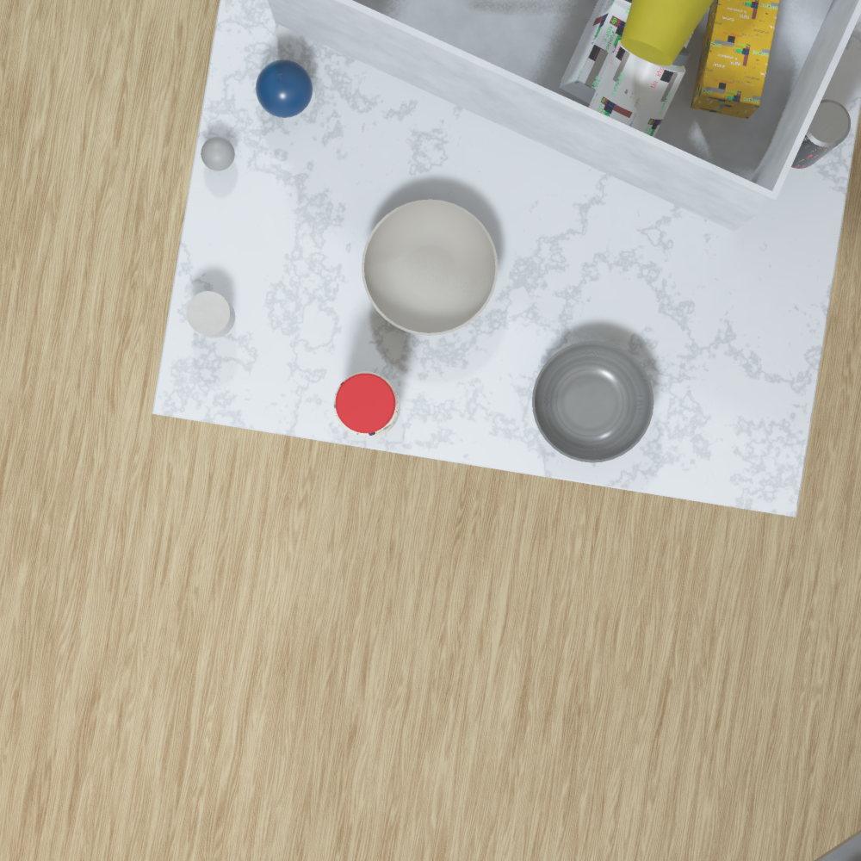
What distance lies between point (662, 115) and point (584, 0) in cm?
20.9

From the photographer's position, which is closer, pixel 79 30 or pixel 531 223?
pixel 531 223

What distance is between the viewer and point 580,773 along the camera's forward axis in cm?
272.0

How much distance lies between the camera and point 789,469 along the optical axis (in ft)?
5.952

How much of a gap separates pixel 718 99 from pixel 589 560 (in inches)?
45.18

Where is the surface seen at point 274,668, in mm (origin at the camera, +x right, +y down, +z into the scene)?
(-278, 424, 2723)

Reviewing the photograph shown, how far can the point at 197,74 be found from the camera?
2.743 metres

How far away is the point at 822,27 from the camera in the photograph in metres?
1.802

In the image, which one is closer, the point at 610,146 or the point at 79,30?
the point at 610,146

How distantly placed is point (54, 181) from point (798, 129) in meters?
1.552

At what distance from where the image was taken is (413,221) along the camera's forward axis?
5.912 feet

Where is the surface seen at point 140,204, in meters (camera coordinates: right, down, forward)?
(-0.518, -0.404, 2.738)

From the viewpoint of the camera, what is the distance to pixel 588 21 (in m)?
1.792

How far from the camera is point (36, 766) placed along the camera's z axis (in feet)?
8.924

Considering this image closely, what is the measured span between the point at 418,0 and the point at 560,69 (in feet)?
0.617

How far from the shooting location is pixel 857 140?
2741mm

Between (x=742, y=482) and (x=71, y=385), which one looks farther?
(x=71, y=385)
